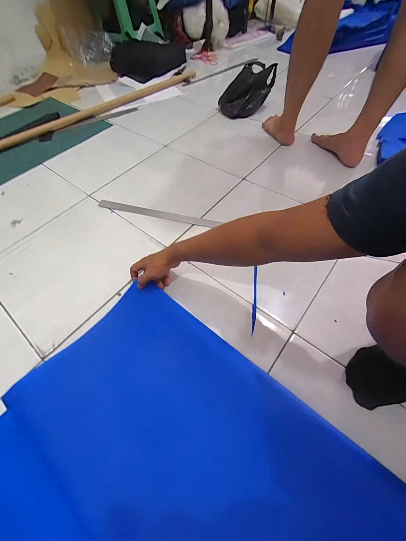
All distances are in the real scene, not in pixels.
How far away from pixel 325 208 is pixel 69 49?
1906 mm

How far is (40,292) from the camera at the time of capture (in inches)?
23.39

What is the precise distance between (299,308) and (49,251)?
0.736 meters

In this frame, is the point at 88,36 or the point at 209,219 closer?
the point at 209,219

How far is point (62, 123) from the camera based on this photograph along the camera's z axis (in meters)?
0.998

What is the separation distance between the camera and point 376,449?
1.260ft

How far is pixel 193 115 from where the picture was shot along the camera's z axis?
117.1 centimetres

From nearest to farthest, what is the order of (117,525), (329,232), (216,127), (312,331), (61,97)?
(329,232)
(117,525)
(312,331)
(216,127)
(61,97)

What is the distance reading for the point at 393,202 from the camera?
213mm

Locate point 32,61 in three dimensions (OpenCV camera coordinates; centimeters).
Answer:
(-102.5, -126.0, 131.4)

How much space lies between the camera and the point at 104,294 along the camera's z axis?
580mm

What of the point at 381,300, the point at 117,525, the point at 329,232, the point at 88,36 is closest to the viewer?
the point at 381,300

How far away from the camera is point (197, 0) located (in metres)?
1.258

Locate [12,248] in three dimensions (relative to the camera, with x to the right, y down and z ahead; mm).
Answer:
(-577, -66, 662)

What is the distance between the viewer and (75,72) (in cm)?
137.6

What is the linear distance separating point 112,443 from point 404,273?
20.44 inches

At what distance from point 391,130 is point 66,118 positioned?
1.376 meters

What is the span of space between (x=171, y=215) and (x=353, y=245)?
21.67 inches

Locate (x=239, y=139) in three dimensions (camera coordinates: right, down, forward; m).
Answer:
(0.162, -0.589, 0.977)

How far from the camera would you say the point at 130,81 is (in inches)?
49.88

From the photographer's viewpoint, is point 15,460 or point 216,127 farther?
point 216,127

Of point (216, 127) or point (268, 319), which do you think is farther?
point (216, 127)

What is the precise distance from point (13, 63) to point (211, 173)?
56.69 inches
